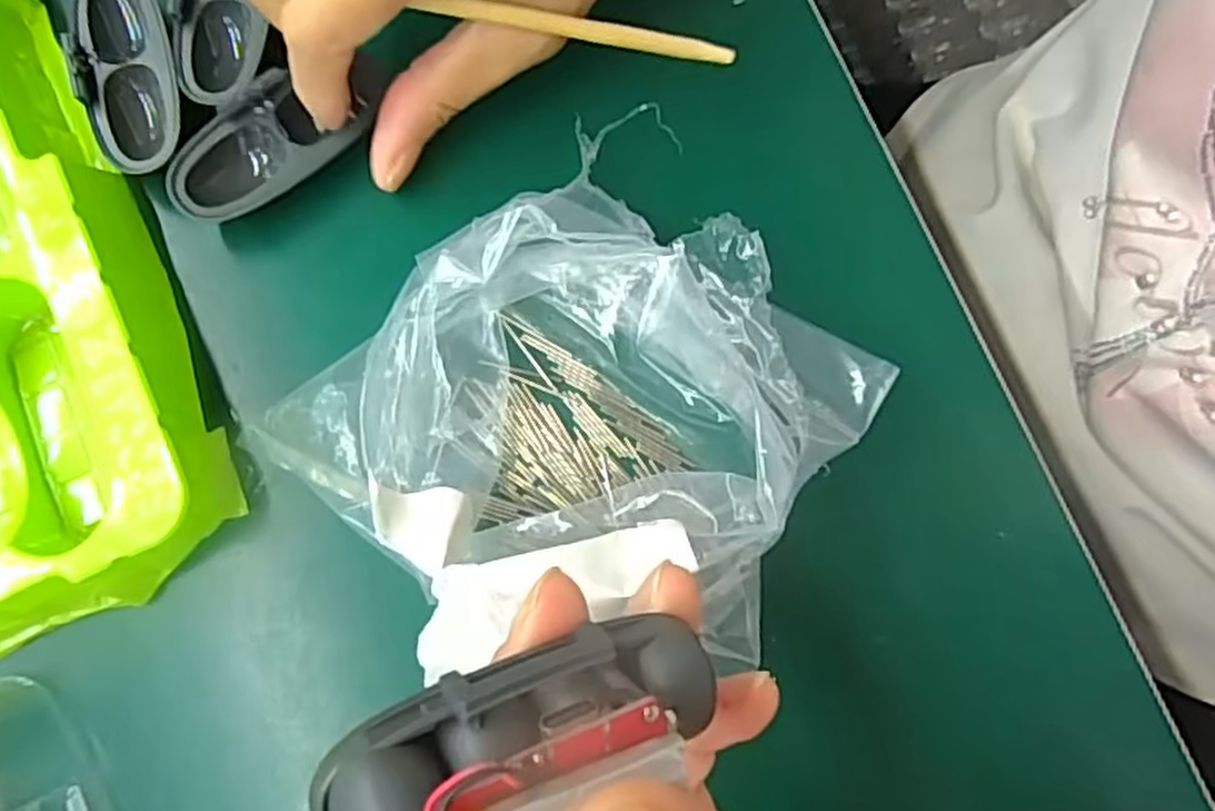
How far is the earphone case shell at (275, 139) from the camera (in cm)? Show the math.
Edge pixels: (177, 209), (375, 60)
Actual size ≈ 6.9 cm
Apparent size = sqrt((375 - 177)^2 + (209 - 60)^2) = 248 px
Focal length ≈ 820 px
Depth = focal length * actual size / apparent size = 820 * 6.9 / 248 = 22.8 cm
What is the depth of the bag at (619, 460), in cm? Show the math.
Edge pixels: (428, 684), (796, 316)
Actual size ≈ 13.1 cm
Apparent size = sqrt((796 - 428)^2 + (684 - 316)^2) = 520 px
Depth = focal length * actual size / apparent size = 820 * 13.1 / 520 = 20.7 cm
